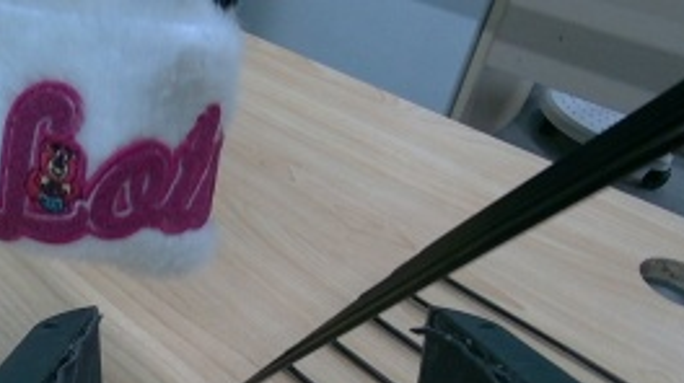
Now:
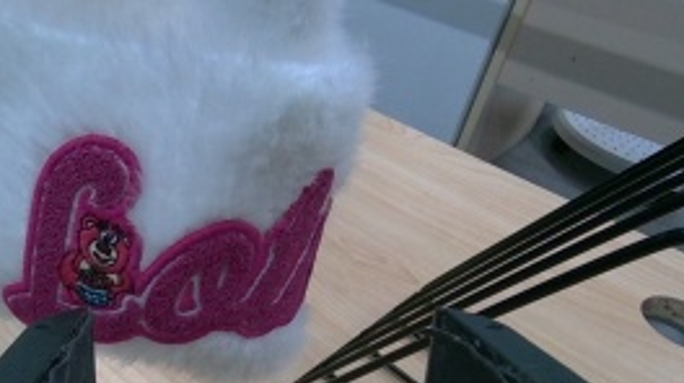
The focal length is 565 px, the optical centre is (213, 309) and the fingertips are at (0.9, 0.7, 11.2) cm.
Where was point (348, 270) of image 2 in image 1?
[345, 237]
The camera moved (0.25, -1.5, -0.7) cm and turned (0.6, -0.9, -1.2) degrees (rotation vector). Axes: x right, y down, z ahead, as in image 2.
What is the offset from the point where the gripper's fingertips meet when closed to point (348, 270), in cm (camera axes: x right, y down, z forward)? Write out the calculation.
Same point in image 1: (345, 237)
Lens distortion: small
Corrected for the turn = (345, 237) rotated by (-0.6, 0.9, 1.2) degrees = (356, 246)
Parallax in y = 246 - 270 = -24 px
Pixels from centre = 246 - 309 = -63 px
Depth = (focal length * move down - pixels from centre * move ahead) / parallax = (565 * (-1.5) - (-63) * (-0.7)) / (-24) = (-847.5 - 44.1) / (-24) = -891.6 / (-24) = 37.1 cm
Right of the camera = (x - centre x) * depth / focal length = (348 - 213) * 37.1 / 565 = 8.9 cm
Down from the camera = (y - centre y) * depth / focal length = (270 - 309) * 37.1 / 565 = -2.6 cm
From the fingertips = (right, down, depth) - fingertips = (8.9, -2.6, 37.1) - (0.9, 0.7, 11.2) = (8.0, -3.3, 25.9) cm
Between the fingers? no
